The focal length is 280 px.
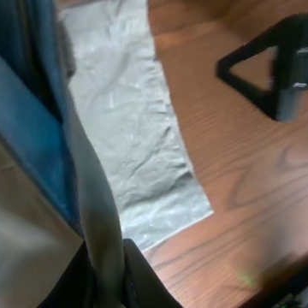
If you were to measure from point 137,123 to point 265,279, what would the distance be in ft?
1.058

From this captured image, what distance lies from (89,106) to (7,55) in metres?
0.089

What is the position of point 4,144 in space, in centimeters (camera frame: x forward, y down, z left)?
(22.2, -0.8, 12.8)

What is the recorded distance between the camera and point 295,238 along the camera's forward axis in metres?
0.468

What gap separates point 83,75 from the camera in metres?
0.270

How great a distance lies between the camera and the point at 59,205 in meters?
0.246

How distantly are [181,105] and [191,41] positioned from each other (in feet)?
0.239

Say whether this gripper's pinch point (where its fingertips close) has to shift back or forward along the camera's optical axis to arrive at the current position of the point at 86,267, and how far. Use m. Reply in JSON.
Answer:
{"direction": "back", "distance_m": 0.022}

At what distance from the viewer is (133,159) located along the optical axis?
31.0 centimetres

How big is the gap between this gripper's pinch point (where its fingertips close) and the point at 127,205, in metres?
0.219

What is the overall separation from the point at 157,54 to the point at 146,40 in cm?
1.9

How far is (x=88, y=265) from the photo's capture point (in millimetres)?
72

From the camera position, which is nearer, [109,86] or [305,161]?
[109,86]

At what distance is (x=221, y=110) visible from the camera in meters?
0.360

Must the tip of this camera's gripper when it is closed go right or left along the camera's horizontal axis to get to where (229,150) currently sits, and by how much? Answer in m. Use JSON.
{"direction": "right", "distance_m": 0.111}

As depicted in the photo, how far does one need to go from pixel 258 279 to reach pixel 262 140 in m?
0.211

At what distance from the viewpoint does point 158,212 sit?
33.0cm

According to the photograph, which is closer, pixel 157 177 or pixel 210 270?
pixel 157 177

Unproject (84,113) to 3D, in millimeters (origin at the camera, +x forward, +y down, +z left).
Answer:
(276, -40, 71)

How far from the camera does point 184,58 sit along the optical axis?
32.4 cm

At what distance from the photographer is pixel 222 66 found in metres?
0.242

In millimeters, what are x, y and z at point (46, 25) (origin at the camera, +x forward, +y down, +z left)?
(234, -114, 95)

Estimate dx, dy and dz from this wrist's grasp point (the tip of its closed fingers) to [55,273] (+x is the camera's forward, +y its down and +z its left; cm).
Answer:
(16.6, 8.3, 7.9)

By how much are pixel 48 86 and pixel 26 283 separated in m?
0.193

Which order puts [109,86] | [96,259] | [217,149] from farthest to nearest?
[217,149]
[109,86]
[96,259]

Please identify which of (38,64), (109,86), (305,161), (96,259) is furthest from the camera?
(305,161)

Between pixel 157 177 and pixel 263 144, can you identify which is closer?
pixel 157 177
